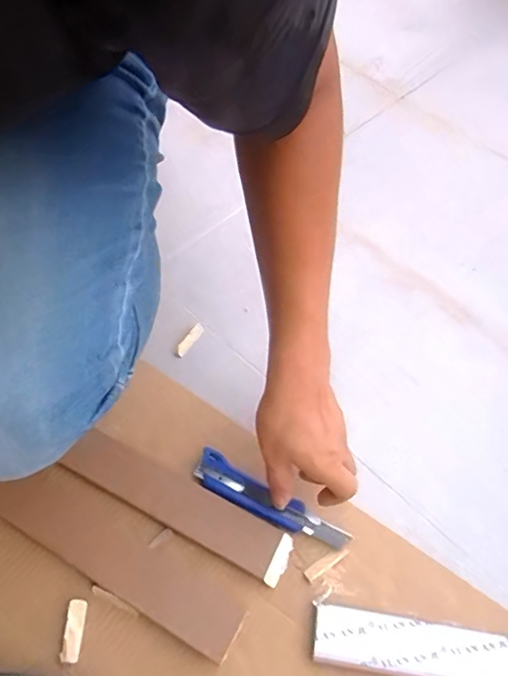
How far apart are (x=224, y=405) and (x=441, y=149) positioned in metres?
0.623

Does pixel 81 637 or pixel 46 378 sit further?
pixel 81 637

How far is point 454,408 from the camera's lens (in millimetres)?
657

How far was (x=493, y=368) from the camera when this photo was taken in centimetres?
69.1

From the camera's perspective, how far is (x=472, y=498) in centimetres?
59.6

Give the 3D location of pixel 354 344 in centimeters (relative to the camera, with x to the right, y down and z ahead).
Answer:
(13.2, 0.8, 68.1)

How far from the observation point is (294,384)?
1.465 ft

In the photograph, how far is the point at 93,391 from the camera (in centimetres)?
34.1

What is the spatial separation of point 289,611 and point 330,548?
0.073 m

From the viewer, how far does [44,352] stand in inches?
11.96

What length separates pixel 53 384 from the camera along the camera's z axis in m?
0.310

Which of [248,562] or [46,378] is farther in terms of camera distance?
[248,562]

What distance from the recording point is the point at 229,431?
23.47 inches

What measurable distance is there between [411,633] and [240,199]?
27.06 inches

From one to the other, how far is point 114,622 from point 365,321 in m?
0.460

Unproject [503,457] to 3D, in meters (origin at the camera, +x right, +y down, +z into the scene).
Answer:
(0.303, 0.145, 0.628)

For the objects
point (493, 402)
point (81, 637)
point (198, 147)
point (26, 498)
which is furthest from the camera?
point (198, 147)

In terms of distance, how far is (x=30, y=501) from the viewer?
53.5 centimetres

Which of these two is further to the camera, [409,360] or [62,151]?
[409,360]

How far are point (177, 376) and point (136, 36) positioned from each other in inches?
18.48

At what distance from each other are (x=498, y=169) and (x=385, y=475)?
2.011 ft

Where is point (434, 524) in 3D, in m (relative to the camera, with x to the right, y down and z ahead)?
(0.199, 0.207, 0.570)

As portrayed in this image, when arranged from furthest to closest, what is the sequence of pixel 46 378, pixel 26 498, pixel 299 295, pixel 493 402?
pixel 493 402 → pixel 26 498 → pixel 299 295 → pixel 46 378
